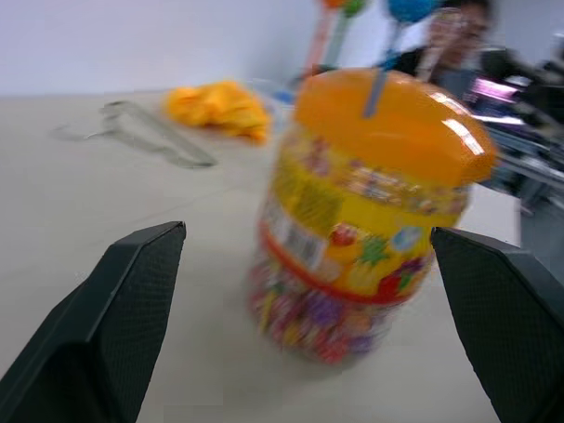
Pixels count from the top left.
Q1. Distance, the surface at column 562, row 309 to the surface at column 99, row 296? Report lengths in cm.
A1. 7.8 cm

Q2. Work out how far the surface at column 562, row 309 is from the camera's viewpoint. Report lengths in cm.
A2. 6.1 cm

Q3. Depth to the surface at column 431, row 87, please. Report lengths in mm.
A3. 228 mm

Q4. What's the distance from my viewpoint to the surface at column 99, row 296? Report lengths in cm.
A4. 6.2 cm

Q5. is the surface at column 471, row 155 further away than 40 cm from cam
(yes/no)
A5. No

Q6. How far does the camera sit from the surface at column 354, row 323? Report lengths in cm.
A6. 25.0 cm

